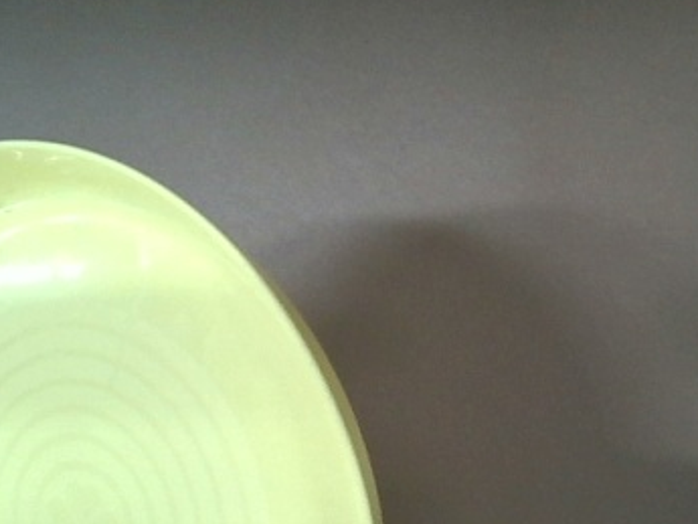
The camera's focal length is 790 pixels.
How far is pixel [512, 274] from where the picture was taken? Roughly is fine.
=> Its depth is about 29 cm.
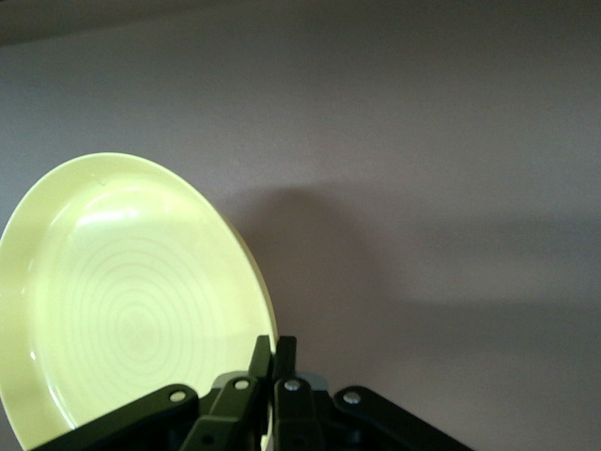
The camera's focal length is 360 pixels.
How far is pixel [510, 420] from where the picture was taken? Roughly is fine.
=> Its depth is about 27 cm.
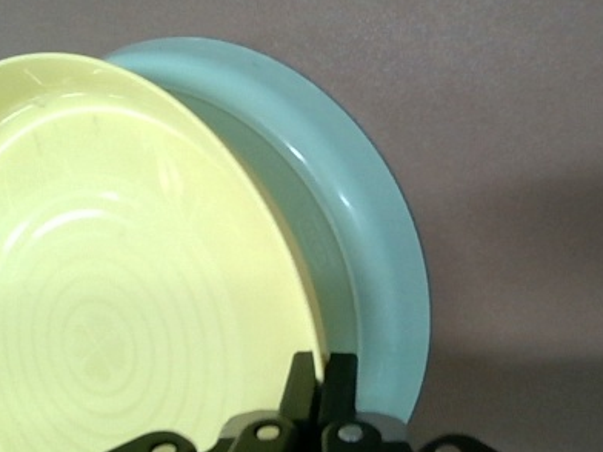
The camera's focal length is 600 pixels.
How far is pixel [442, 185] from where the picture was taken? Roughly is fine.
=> Its depth is about 18 cm.
